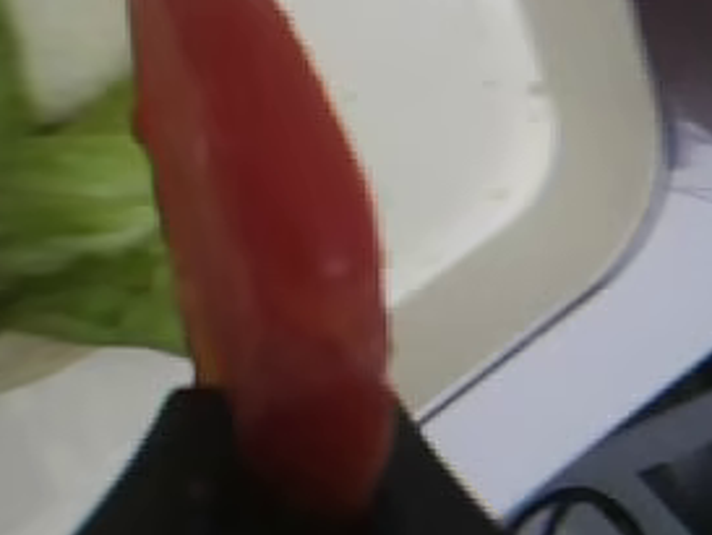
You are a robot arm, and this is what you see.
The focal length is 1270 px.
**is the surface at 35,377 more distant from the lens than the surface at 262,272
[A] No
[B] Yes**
[B] Yes

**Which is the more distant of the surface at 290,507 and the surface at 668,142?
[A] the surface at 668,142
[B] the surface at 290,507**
[A] the surface at 668,142

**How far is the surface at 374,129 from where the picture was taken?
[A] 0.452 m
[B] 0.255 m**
[B] 0.255 m

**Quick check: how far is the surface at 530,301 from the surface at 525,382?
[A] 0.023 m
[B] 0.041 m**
[B] 0.041 m

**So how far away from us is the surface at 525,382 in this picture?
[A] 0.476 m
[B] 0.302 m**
[B] 0.302 m

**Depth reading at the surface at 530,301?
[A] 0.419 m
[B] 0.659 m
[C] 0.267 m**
[C] 0.267 m

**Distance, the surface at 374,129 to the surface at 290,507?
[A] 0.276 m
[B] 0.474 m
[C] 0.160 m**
[C] 0.160 m

